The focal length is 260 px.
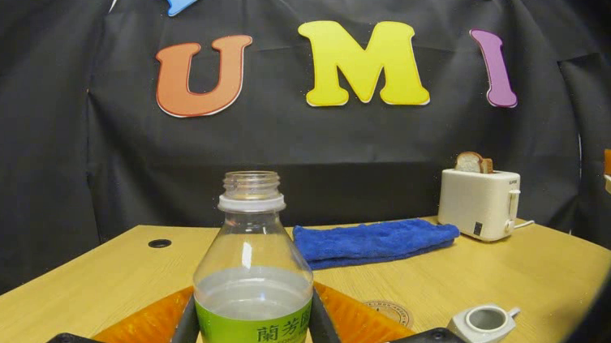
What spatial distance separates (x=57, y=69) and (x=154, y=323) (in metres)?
0.85

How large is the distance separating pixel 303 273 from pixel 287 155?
1.700 feet

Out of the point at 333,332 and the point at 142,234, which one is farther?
the point at 142,234

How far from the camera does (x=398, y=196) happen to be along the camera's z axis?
65.6 centimetres

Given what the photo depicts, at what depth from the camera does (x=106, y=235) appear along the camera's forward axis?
0.60 meters

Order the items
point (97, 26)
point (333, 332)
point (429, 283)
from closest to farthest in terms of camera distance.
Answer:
point (333, 332) < point (429, 283) < point (97, 26)

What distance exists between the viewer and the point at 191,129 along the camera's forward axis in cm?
61.7

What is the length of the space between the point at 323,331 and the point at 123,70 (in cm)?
86.5

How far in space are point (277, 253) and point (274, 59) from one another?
0.65m

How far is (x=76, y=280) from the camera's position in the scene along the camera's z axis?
24.5 cm

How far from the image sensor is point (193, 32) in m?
0.63

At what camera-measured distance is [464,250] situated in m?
0.43

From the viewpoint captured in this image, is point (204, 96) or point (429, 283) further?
point (204, 96)

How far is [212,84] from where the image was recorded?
626mm

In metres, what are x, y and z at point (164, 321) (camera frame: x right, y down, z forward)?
(-0.058, 0.076, 0.083)

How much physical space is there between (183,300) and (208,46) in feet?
2.45

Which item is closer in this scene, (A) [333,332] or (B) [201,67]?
(A) [333,332]

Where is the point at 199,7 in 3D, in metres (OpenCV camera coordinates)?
(-0.304, -0.617, 0.634)

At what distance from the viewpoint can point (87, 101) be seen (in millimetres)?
561

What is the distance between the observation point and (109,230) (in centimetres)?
61.3

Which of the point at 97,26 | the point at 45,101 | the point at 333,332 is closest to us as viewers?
the point at 333,332

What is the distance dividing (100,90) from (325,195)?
0.76m

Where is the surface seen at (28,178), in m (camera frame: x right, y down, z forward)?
(-0.694, 0.011, 0.375)
